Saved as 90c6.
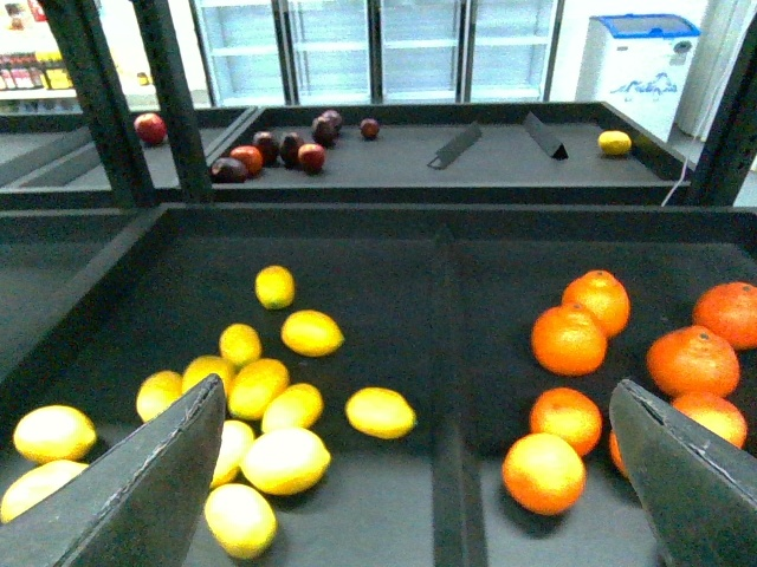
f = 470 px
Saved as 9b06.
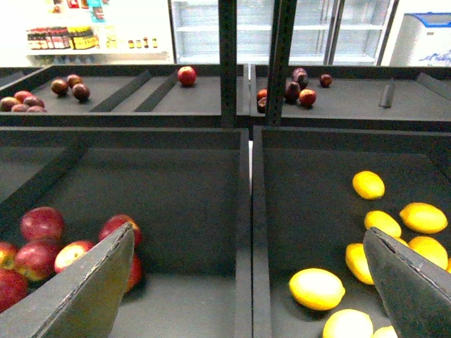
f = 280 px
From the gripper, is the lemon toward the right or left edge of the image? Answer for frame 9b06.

Right

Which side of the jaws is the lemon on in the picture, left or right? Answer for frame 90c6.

Left

